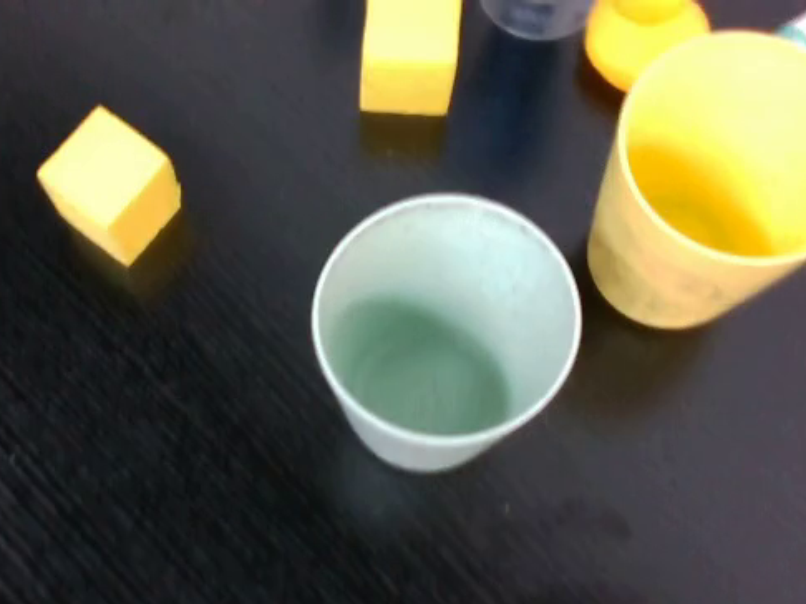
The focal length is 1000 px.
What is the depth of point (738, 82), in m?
0.389
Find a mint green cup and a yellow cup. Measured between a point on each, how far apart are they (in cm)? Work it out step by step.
Mint green cup: pixel (446, 331), depth ≈ 40.2 cm
Yellow cup: pixel (717, 173), depth ≈ 41.4 cm
Offset across the image ≈ 13.0 cm
Depth offset = 41.4 - 40.2 = 1.2 cm
Distance = √(offset across the image² + depth offset²) = √(13.0² + 1.2²) = 13.1 cm
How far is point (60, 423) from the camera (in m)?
0.406
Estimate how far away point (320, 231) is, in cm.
43.2
